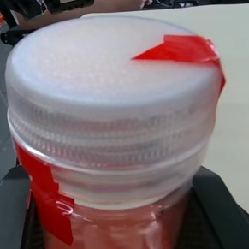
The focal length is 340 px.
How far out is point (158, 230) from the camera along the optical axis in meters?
0.069

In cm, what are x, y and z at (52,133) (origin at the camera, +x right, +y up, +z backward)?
(-1.2, -0.1, -5.4)

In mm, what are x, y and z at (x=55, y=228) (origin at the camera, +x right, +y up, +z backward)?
(-14, -21, -66)

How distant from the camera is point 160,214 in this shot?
0.067m

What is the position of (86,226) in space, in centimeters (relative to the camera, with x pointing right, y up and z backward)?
(-0.7, -1.9, -6.3)

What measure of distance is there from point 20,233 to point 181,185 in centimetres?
3.1

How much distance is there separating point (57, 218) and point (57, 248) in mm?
11

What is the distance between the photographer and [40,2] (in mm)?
186

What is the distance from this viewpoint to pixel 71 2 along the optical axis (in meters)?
0.246

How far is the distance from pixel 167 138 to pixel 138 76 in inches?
0.46

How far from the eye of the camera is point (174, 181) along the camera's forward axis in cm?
6.4

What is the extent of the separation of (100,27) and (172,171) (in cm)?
3.5

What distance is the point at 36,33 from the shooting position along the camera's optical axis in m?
0.072

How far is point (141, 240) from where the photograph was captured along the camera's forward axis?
0.068 meters

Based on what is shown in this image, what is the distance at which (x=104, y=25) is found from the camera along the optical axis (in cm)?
7.5

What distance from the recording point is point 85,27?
0.245 feet

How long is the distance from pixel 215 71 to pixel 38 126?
0.107 feet

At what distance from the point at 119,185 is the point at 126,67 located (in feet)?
0.067
